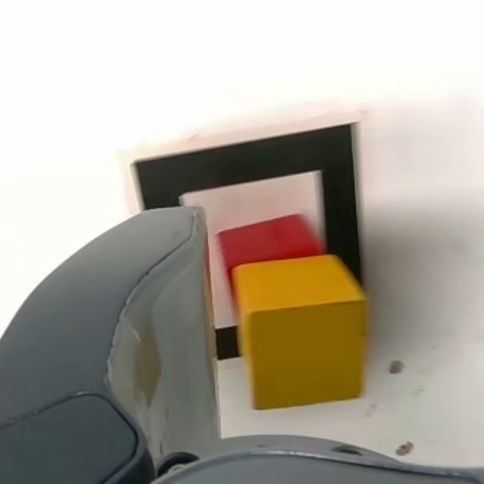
Point to a red cube, then give the depth in centimeters.
(263, 240), 24.4 cm

At which pixel can you see the yellow cube, and how far away, in centimeters?
(301, 326), 19.7 cm

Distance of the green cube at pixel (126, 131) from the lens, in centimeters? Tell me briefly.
This photo doesn't show any green cube.

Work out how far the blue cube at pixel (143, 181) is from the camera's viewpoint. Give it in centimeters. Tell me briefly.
I don't see any blue cube in this image.

